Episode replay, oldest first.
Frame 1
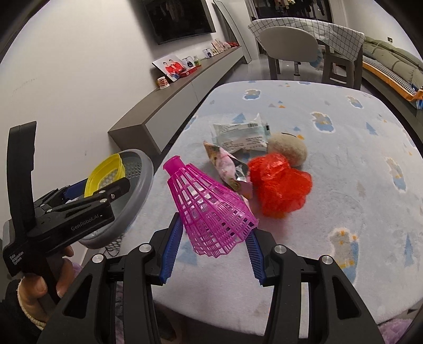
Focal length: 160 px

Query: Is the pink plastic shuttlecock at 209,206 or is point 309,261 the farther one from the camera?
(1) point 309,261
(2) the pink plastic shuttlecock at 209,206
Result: (2)
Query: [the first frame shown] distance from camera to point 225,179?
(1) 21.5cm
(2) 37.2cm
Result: (1)
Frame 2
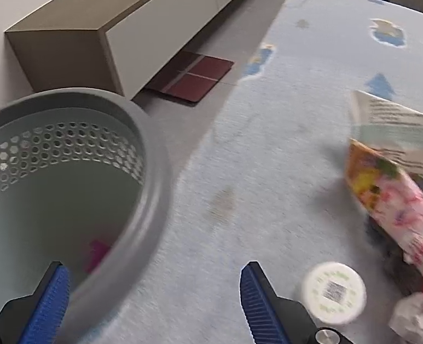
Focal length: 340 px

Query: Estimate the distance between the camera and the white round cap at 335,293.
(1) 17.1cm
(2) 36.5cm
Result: (1)
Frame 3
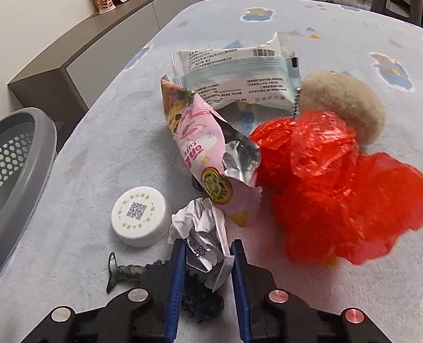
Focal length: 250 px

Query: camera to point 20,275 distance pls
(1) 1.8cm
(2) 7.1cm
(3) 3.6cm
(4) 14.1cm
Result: (4)
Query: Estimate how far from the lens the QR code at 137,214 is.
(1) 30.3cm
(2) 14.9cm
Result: (2)
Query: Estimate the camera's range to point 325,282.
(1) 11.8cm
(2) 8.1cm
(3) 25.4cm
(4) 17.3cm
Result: (1)
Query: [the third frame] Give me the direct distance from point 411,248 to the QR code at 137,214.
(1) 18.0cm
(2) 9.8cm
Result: (1)
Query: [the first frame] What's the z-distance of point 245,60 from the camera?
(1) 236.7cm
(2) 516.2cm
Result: (1)
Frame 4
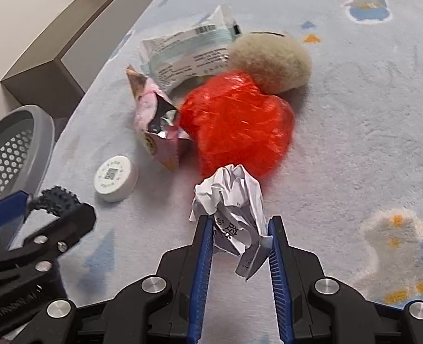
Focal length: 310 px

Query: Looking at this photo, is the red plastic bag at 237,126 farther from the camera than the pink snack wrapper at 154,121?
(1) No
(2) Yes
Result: (1)
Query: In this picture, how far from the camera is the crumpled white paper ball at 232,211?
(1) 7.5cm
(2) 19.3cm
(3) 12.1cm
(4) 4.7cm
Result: (3)
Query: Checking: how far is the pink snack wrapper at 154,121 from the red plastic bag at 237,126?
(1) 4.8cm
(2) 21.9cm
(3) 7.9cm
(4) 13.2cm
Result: (3)
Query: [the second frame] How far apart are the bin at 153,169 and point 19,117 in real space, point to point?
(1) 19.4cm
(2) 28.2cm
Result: (1)
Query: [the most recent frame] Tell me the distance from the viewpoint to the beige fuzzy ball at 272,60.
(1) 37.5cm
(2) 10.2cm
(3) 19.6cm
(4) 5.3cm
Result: (3)
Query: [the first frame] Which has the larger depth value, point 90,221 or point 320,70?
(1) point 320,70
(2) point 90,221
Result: (1)
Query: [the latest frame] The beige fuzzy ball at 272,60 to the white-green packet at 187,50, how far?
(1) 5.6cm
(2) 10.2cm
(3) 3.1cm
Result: (2)
